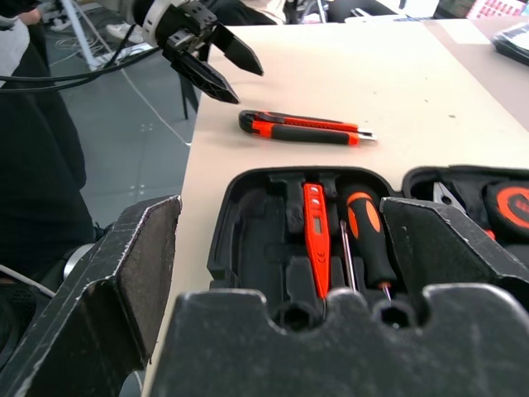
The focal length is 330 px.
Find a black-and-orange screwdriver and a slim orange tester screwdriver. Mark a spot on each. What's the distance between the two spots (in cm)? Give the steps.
Black-and-orange screwdriver: at (369, 231), depth ≈ 24.8 cm
Slim orange tester screwdriver: at (315, 236), depth ≈ 25.0 cm
Gap in the image plane ≈ 4.1 cm
Depth gap = 25.0 − 24.8 = 0.2 cm
Total distance = √(gap in the image plane² + depth gap²) = √(4.1² + 0.2²) = 4.1 cm
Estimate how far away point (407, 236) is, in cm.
8.8
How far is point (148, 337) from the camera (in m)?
0.069
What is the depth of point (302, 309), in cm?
5.4
